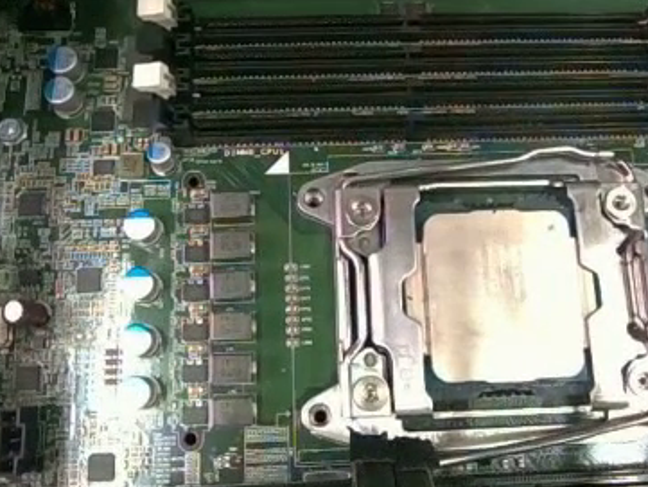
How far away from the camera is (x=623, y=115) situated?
0.644 ft

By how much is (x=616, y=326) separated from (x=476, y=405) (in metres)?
0.04

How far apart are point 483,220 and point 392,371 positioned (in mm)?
46

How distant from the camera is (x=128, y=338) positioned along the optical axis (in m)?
0.18

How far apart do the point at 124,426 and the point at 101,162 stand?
7.0 centimetres

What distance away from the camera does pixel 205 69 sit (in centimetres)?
19.6

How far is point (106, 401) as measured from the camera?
184mm

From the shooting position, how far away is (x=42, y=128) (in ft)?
0.65

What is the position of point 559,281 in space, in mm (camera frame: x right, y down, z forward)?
(61, 10, 183)

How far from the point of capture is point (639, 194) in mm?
191

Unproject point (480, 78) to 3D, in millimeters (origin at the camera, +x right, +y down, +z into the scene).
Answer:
(45, -47, 201)

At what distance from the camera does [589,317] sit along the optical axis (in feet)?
0.60

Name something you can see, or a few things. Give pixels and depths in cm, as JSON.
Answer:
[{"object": "cpu", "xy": [508, 290], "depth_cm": 18.3}, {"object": "motherboard", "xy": [65, 293], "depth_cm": 18.9}]

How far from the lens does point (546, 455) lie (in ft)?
0.59

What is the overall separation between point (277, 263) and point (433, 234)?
0.04 metres
